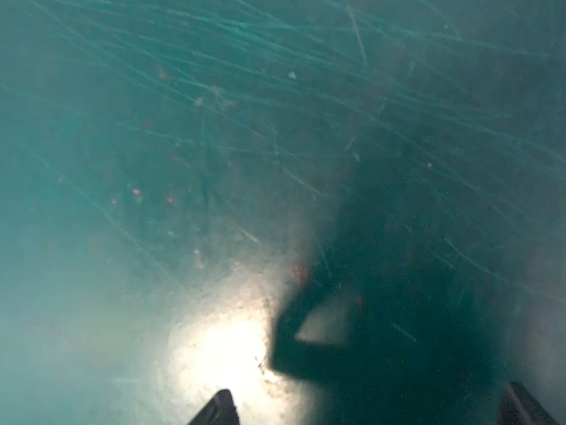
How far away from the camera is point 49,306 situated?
13.5 cm

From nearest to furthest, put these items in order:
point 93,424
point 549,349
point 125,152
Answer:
point 549,349 < point 125,152 < point 93,424

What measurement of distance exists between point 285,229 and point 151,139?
1.82 inches

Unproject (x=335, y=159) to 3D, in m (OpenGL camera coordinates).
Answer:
(0.015, 0.014, -0.097)

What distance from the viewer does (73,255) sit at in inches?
5.06

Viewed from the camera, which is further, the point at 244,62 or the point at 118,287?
the point at 118,287

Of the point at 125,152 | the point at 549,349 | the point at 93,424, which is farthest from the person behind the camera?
the point at 93,424

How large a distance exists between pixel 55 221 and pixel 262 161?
7.0 centimetres

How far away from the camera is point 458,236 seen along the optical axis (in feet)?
0.291

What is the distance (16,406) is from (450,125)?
168mm

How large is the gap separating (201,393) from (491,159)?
11.1 cm

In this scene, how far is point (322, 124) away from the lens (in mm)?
96

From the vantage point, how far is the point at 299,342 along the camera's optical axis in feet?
0.357

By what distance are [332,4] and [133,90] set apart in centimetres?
6.2

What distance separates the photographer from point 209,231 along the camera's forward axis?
0.112 meters

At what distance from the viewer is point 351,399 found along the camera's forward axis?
10.6 cm

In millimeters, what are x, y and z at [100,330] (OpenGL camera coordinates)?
(-56, -35, -130)

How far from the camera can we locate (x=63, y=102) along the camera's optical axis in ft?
0.396

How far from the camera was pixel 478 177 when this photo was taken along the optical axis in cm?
8.5

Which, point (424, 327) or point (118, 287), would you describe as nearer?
point (424, 327)

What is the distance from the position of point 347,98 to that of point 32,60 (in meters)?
0.095

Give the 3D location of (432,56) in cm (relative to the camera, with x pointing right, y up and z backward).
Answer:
(3.8, 3.8, -8.4)
